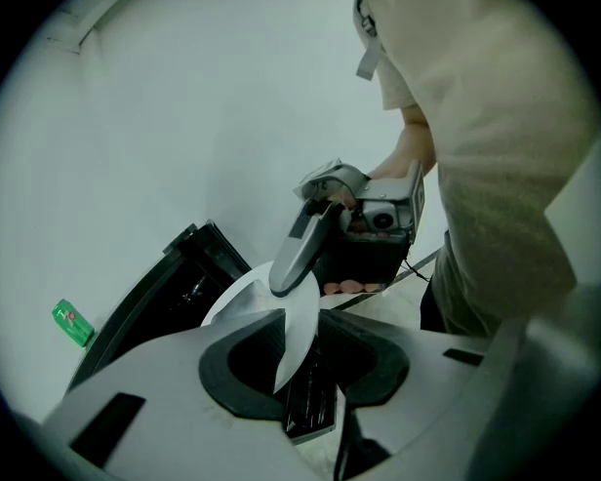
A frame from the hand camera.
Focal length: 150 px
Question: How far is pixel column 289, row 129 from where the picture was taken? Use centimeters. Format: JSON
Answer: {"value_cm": 48.5}

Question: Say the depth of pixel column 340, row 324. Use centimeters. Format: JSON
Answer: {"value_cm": 7.7}

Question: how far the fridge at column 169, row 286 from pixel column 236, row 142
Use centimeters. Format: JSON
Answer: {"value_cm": 52.3}

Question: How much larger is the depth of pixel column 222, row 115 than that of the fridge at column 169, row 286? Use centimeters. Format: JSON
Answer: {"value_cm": 20.2}

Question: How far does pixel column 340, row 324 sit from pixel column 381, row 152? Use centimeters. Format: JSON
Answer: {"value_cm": 71.8}

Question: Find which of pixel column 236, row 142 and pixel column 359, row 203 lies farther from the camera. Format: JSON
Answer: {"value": "pixel column 236, row 142"}

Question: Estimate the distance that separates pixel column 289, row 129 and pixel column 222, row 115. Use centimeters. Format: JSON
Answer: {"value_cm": 26.0}

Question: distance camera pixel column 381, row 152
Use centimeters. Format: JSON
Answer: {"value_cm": 54.4}

